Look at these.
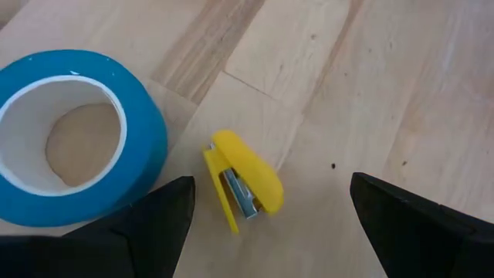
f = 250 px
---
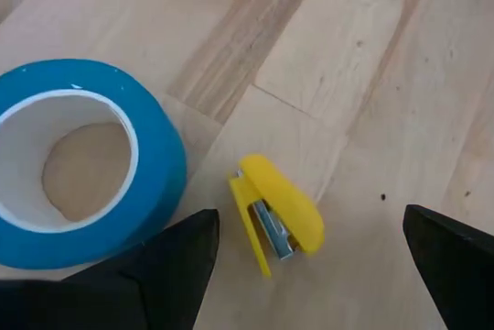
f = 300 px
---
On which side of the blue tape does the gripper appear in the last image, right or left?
right
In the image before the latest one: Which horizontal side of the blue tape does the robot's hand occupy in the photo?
right
